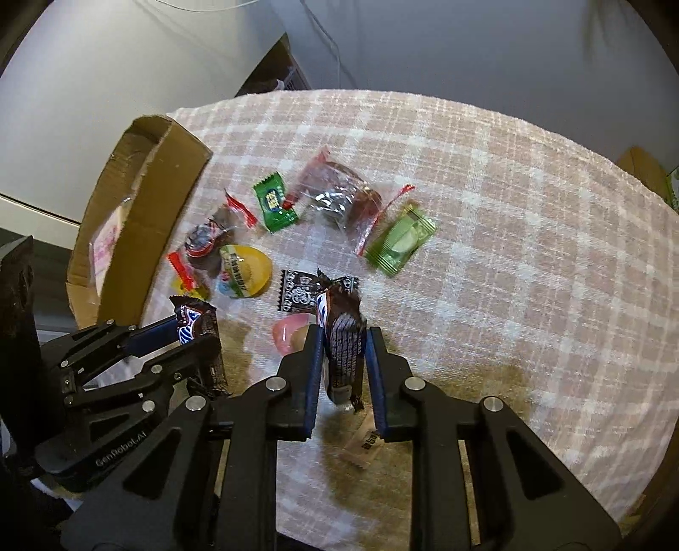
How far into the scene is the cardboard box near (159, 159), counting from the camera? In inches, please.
7.1 in.
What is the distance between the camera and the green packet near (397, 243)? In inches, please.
6.4 in.
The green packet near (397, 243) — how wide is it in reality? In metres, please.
0.023 m.
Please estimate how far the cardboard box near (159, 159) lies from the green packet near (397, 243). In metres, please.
0.219 m.
